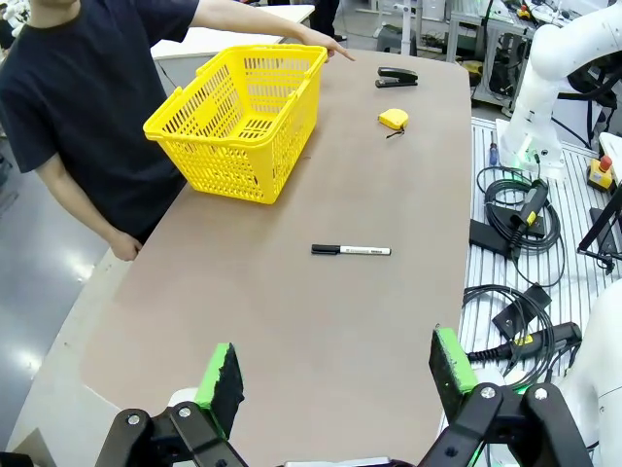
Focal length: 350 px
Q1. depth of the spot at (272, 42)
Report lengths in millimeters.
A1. 1212

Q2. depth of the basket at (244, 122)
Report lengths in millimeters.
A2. 845

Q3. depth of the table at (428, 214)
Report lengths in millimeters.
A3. 636

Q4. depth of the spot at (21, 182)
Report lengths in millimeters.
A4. 2425

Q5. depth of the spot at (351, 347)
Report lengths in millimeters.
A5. 503

